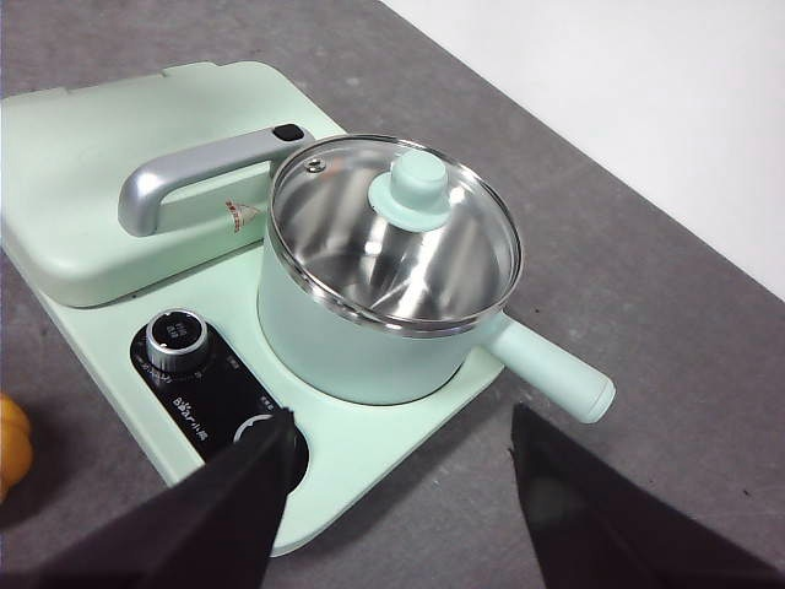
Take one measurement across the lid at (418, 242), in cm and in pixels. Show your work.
Actual size ~ 15.3 cm
Opposite edges: (272, 200), (519, 271)
Size in the image = sqrt((519 - 272)**2 + (271 - 200)**2) = 257 px
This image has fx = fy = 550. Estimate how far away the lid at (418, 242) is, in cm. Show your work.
Depth = focal length * actual size / size in the image = 550 * 15.3 / 257 = 32.7 cm
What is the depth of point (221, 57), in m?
0.656
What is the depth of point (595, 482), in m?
0.086
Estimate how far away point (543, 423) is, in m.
0.109
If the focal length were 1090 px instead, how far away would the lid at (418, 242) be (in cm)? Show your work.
Depth = focal length * actual size / size in the image = 1090 * 15.3 / 257 = 64.9 cm
